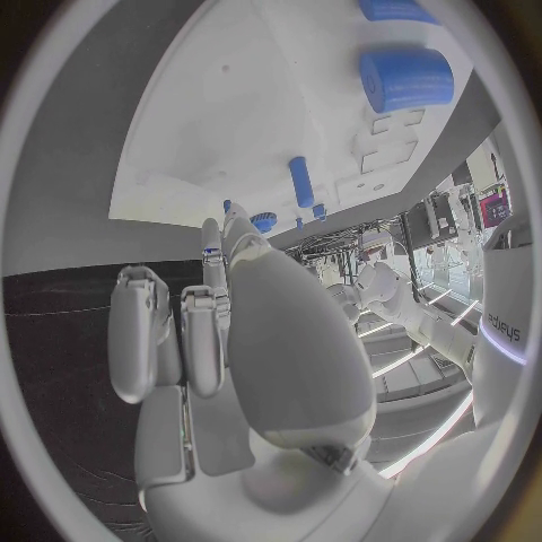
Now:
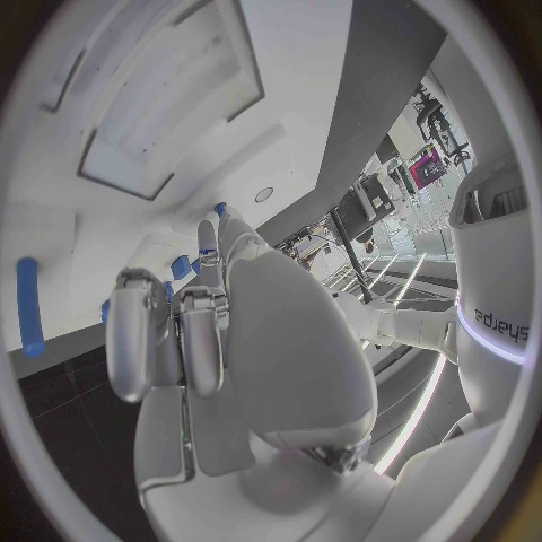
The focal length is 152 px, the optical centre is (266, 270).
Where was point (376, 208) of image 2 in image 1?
[441, 228]
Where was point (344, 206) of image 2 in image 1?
[412, 214]
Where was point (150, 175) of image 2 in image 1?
[368, 167]
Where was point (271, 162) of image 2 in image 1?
[389, 173]
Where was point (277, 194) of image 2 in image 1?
[381, 189]
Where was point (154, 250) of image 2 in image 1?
[318, 192]
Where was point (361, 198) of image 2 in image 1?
[429, 212]
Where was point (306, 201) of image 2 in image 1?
[390, 199]
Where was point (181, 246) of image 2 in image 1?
[327, 197]
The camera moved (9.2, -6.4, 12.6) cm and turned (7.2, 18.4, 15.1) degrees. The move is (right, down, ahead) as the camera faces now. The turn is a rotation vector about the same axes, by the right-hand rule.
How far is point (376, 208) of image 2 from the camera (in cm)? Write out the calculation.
Match in image 1: (441, 228)
Lens distortion: too large to triangulate
Estimated depth ≈ 105.0 cm
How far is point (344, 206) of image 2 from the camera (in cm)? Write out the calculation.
Match in image 1: (412, 214)
Lens distortion: too large to triangulate
Estimated depth ≈ 119.2 cm
